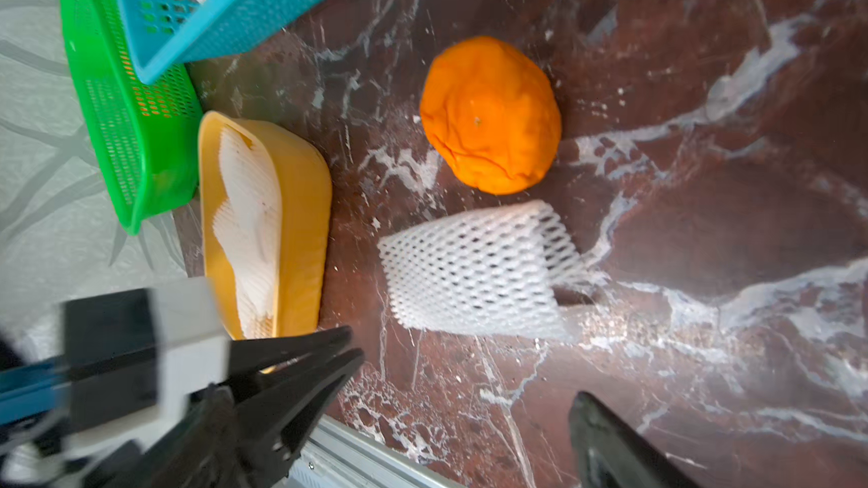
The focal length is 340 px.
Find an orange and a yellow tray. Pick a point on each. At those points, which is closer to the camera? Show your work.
Orange: pixel (488, 106), depth ~ 16.5 cm
Yellow tray: pixel (300, 163), depth ~ 29.4 cm
Comparison: 16.5 < 29.4
Closer: orange
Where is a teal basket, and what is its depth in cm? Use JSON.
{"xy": [192, 37], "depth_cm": 23.3}
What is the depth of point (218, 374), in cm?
12.9
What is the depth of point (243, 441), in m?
0.155
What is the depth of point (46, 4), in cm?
62.6
